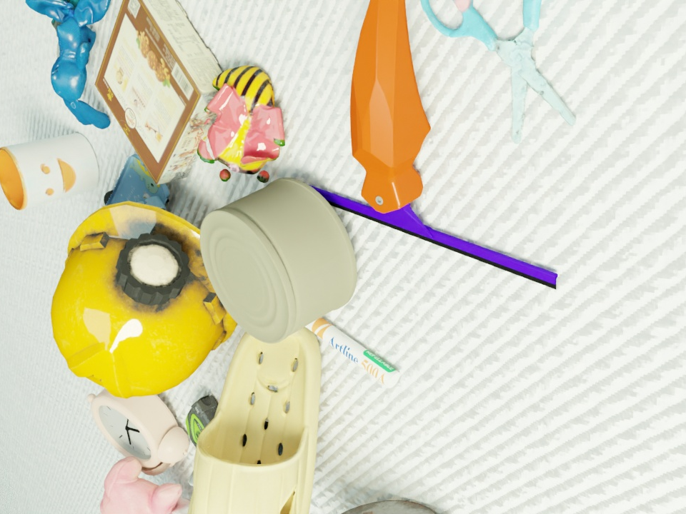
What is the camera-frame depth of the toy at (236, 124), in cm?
57.7
